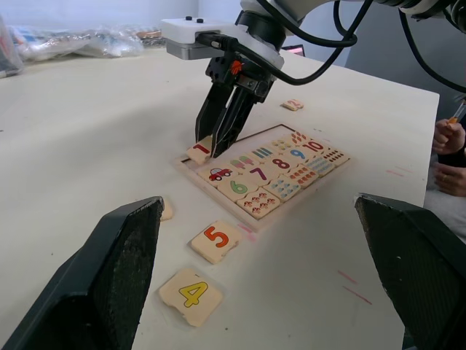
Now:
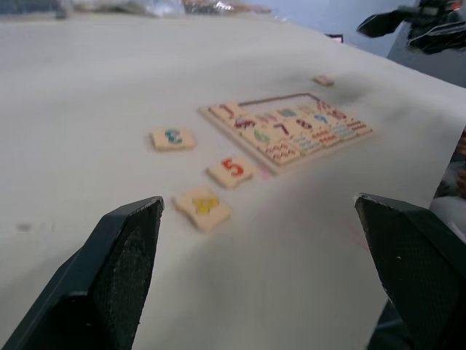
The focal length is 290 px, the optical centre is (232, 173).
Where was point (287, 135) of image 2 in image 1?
[265, 180]
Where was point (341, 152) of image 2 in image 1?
[322, 191]
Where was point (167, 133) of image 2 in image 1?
hidden
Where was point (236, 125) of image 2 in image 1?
[211, 177]
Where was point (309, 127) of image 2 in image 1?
[287, 166]
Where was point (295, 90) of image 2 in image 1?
[266, 122]
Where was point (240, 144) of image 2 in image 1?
[220, 203]
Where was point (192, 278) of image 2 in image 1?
out of view
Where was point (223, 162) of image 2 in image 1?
[205, 232]
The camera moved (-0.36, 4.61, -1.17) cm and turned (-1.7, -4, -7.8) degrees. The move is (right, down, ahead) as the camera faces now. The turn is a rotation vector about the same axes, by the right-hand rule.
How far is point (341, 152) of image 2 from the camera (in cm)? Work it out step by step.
Match in image 1: (322, 191)
Lens distortion: small
With the camera's turn undone = (322, 191) rotated by (1.7, 4, 7.8) degrees = (342, 196)
Disparity in y = 196 - 152 = 44 px
Pixels from centre = 196 - 173 = 23 px
Depth = (focal length × move down - pixels from centre × move ahead) / disparity = (290 × 4.61 - 23 × (-1.17)) / 44 = (1336.9 - (-26.91)) / 44 = 1363.81 / 44 = 31.0 cm
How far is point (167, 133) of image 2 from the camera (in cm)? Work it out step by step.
Match in image 1: hidden, so can't triangulate
Depth by eye ≈ 26.4 cm
